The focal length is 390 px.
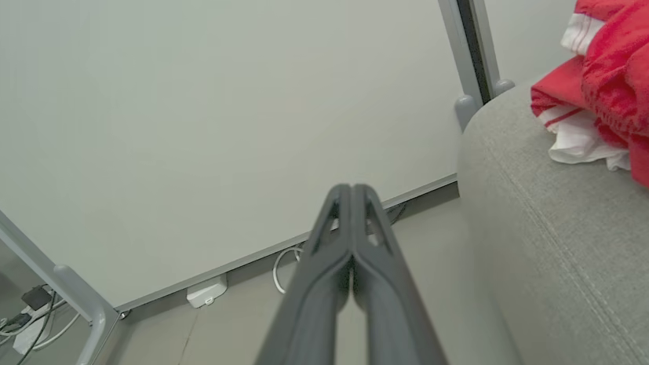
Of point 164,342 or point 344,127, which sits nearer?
point 344,127

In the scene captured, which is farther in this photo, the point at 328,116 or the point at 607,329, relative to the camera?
the point at 328,116

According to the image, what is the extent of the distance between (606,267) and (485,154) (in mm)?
196

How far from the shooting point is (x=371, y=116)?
2.447 ft

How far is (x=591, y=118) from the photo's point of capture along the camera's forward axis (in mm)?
291

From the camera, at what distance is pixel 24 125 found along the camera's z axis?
74.1 centimetres

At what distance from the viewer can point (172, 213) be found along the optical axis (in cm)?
84.8

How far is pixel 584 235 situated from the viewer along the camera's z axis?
0.250 meters

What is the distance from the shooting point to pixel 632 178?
24.8 centimetres

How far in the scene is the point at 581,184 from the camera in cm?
27.5

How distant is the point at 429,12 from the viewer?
25.64 inches

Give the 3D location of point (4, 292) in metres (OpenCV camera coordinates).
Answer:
(-1.354, 0.465, 1.690)

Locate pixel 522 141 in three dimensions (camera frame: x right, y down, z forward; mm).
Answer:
(193, -40, 362)

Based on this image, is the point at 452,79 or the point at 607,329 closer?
the point at 607,329

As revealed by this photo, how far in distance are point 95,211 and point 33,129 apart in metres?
0.197

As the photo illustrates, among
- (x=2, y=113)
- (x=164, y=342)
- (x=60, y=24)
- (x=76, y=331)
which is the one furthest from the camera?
(x=76, y=331)

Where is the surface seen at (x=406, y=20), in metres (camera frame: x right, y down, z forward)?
(0.142, -0.283, 0.657)

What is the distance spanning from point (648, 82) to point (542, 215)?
0.447ft

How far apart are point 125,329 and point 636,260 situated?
1130 millimetres

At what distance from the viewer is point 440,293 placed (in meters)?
0.689

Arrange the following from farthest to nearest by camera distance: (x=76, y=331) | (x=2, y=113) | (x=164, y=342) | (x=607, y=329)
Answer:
(x=76, y=331), (x=164, y=342), (x=2, y=113), (x=607, y=329)

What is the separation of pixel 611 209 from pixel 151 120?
730mm

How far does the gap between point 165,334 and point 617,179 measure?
0.972 m
